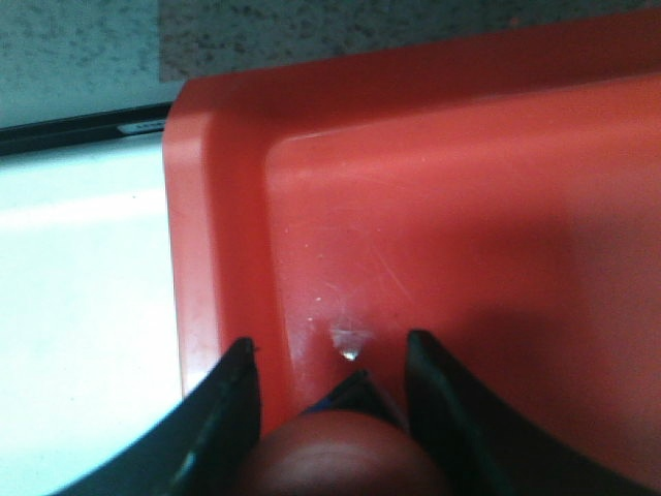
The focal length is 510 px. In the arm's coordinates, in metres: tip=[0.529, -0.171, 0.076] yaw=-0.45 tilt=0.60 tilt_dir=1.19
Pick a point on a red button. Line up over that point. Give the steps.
Red button: at (341, 455)
Spot straight below the gripper: (346, 371)
Offset right in the image ≈ 0.002 m
Offset up in the image ≈ -0.013 m
Image right, in the arm's axes = (cos(yaw), sin(yaw)) = (cos(-0.45), sin(-0.45)) = (0.900, -0.435)
Image up, in the arm's axes = (-sin(yaw), cos(yaw)) = (0.435, 0.900)
Move = offset right × image right + offset up × image up = 0.002 × (0.900, -0.435) + (-0.013) × (0.435, 0.900) = (-0.004, -0.013) m
Target = tip + move = (0.529, -0.171) + (-0.004, -0.013) = (0.525, -0.184) m
Distance to move = √((-0.004)² + (-0.013)²) = 0.014 m
Already lined up (within 0.02 m)? 0.014 < 0.02, so yes
